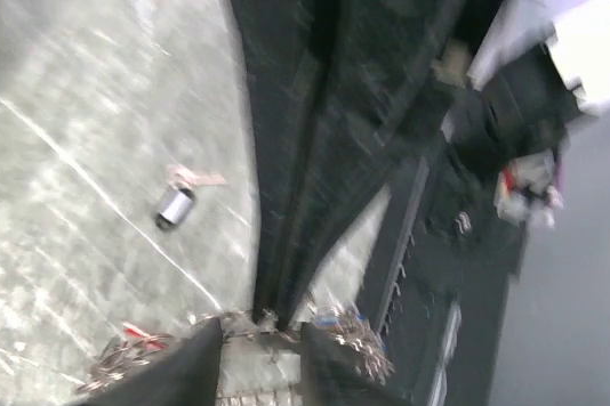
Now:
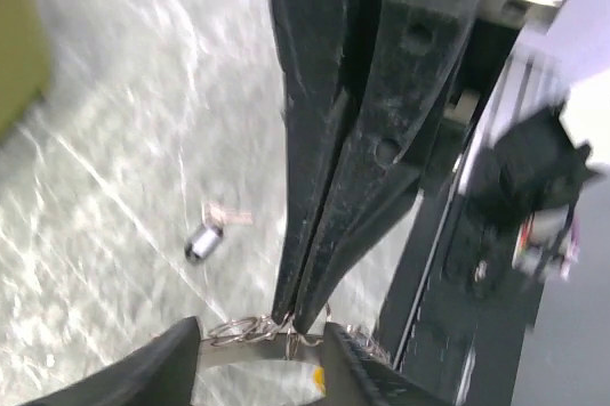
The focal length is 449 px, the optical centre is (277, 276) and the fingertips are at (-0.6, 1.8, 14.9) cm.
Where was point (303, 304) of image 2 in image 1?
[283, 305]
